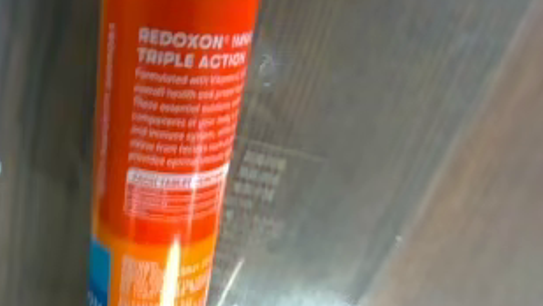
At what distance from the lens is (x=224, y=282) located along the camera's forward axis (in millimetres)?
155

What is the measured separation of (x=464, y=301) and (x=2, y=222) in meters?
0.135

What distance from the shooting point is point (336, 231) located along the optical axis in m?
0.158

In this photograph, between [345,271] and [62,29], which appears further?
[345,271]

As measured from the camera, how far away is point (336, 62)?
0.455 feet

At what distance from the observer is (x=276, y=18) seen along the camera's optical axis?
0.131 m

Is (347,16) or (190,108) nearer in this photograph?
(190,108)

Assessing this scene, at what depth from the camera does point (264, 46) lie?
5.22 inches

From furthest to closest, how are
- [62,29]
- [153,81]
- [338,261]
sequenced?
[338,261] > [62,29] > [153,81]

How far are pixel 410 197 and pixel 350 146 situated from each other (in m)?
0.024

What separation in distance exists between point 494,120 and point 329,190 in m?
0.044

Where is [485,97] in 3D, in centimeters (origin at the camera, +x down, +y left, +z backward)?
(-1.3, -5.1, -15.3)

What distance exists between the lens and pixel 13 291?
0.140m

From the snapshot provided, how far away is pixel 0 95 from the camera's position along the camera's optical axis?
0.395 feet

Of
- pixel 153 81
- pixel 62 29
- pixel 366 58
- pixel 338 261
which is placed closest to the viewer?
pixel 153 81

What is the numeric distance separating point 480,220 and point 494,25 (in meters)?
0.053

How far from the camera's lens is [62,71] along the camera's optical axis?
122 mm

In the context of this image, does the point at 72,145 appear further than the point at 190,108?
Yes

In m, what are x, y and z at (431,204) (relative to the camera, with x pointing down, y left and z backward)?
(0.014, -0.042, -0.162)

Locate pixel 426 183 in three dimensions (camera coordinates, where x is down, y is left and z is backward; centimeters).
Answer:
(0.9, -3.9, -15.9)

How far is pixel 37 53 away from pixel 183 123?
0.046 meters

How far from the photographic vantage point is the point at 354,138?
148 mm

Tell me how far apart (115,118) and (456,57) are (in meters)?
0.086
